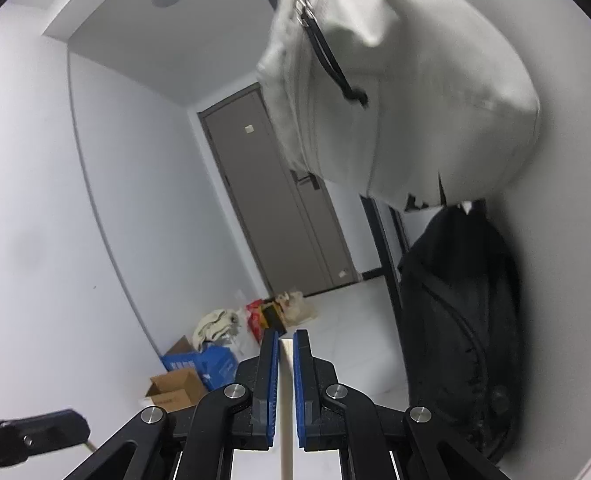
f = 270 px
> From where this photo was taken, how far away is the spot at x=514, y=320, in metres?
~0.195 metres
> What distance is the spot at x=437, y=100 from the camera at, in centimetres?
~13.6 centimetres
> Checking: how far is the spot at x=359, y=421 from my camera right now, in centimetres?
~6.6 centimetres
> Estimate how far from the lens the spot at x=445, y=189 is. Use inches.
~7.2 inches
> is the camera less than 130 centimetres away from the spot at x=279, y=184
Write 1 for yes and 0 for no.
0
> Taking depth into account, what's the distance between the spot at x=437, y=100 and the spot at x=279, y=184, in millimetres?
~2224 millimetres
